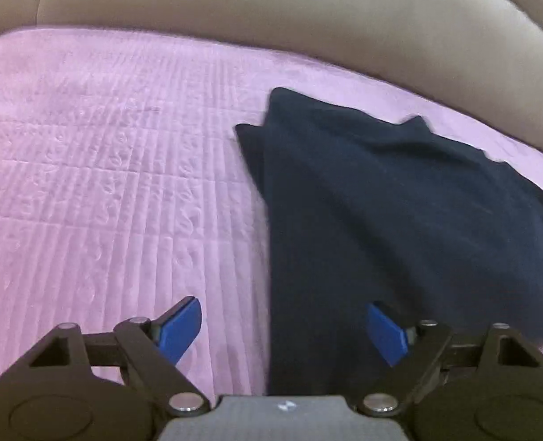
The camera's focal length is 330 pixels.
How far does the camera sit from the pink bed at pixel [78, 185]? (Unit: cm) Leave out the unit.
22.4
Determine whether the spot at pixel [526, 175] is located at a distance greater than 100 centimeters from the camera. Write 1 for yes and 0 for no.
0
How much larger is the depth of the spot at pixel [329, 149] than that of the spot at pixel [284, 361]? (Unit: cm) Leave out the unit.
13.7
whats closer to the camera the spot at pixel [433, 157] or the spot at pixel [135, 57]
spot at pixel [433, 157]
